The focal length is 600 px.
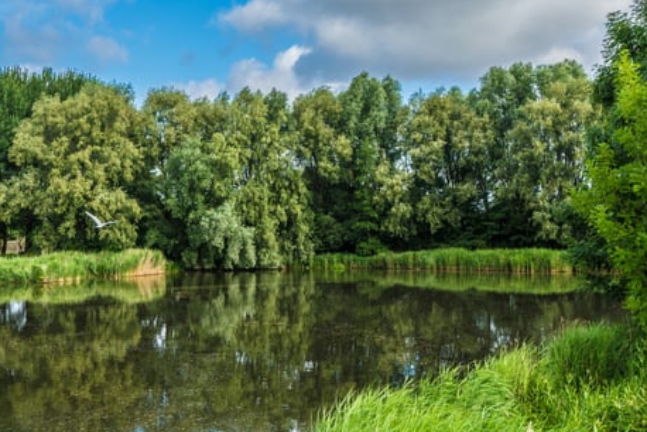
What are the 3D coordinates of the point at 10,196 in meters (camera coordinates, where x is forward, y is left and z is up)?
(34.56, 18.94, 1.16)

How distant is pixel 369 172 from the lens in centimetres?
4341

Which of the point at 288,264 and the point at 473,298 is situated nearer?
the point at 473,298

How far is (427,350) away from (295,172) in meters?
30.1

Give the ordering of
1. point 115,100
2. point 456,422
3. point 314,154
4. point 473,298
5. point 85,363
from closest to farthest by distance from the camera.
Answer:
1. point 456,422
2. point 85,363
3. point 473,298
4. point 115,100
5. point 314,154

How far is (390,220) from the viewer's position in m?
41.1

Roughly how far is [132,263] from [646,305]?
27823 mm

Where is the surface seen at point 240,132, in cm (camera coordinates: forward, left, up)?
(4023, 565, 570)

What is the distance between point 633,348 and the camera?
8562 mm

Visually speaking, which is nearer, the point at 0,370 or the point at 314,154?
the point at 0,370

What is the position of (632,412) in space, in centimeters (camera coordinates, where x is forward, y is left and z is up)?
(658, -323, -208)

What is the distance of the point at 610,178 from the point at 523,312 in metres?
11.1

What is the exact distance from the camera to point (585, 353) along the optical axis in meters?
8.77

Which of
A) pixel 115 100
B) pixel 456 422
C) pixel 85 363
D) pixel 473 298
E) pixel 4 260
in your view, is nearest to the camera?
pixel 456 422

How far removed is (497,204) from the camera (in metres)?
42.6

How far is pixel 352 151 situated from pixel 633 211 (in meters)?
36.8

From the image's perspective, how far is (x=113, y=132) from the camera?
35.8m

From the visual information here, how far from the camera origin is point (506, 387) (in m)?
7.18

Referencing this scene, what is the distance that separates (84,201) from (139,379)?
25.2 meters

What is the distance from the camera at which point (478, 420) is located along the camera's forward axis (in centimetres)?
485

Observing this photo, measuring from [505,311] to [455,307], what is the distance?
5.49 ft

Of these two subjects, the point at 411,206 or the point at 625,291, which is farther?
the point at 411,206

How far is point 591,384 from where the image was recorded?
304 inches
